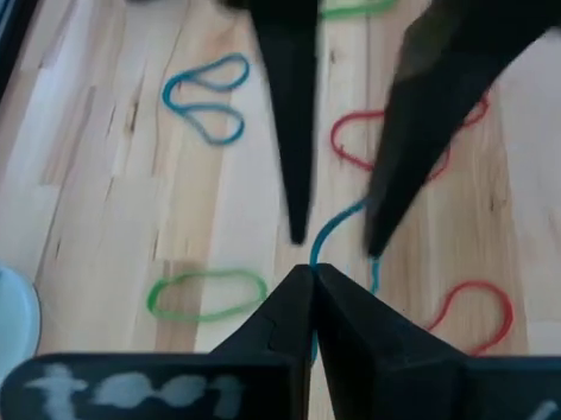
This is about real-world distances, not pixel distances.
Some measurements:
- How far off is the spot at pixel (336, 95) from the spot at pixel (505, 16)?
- 18.4 centimetres
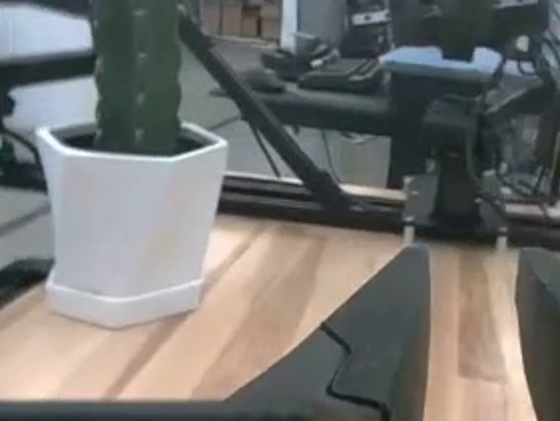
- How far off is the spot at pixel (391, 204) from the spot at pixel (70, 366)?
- 42.6 centimetres
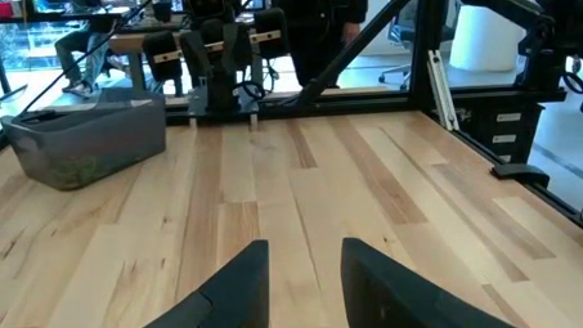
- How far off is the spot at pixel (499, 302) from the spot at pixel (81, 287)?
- 35.1 centimetres
